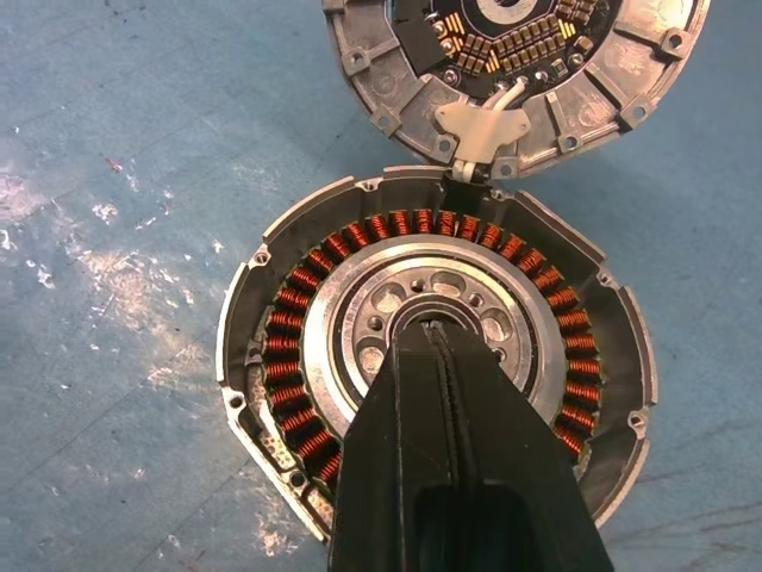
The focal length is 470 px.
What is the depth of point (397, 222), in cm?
12.6
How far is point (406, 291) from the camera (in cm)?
11.6
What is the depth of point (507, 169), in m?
0.124
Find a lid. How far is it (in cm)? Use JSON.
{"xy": [493, 88], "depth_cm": 12.5}
